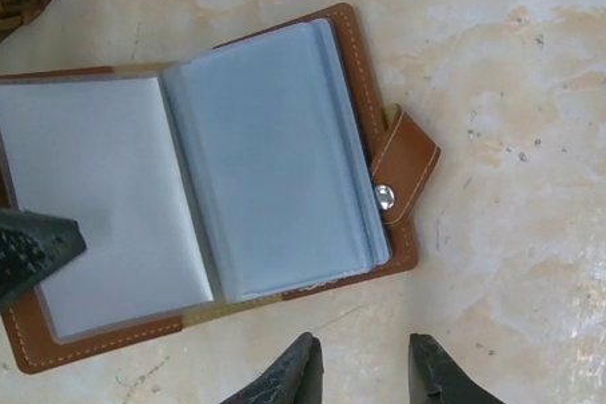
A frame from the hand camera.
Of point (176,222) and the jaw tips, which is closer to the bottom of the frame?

The jaw tips

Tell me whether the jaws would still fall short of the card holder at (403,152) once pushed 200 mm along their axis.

No

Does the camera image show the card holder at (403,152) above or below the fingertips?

Above

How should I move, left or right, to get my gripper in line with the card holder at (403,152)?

Right

